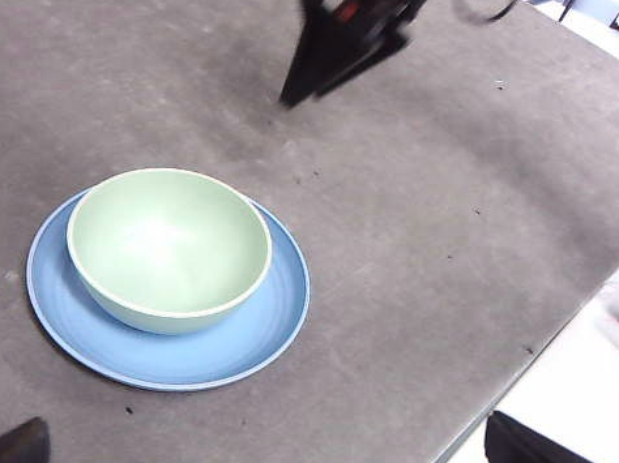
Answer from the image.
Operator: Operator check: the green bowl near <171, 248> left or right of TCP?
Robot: left
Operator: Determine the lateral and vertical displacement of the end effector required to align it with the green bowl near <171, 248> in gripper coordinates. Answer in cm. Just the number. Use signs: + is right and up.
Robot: (-7.9, -6.3)
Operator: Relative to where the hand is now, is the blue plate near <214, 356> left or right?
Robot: left
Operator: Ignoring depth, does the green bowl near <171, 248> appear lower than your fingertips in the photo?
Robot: no
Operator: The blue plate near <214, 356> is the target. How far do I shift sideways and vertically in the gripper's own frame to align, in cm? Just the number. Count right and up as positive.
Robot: (-3.9, -11.8)
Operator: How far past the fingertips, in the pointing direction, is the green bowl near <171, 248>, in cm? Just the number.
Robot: 34.5
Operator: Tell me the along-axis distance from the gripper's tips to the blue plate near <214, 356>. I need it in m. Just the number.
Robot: 0.265
